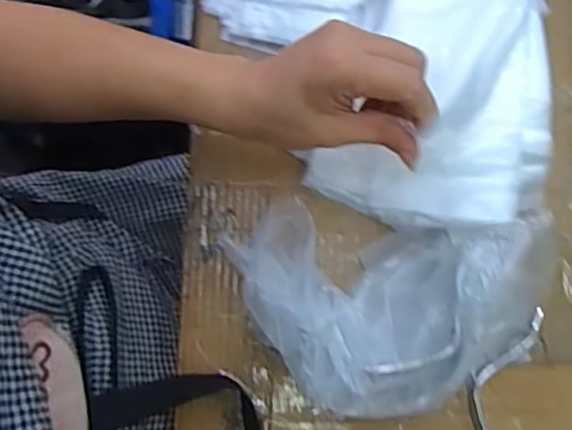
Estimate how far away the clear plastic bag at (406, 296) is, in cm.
41.0
